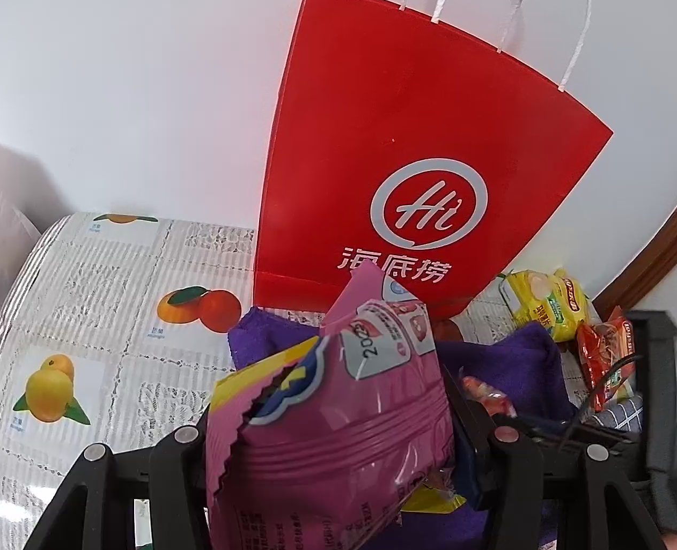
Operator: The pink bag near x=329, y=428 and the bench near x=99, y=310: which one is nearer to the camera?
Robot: The pink bag
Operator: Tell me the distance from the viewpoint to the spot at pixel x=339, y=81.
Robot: 14.9 cm
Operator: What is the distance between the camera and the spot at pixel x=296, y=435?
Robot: 6.4 cm
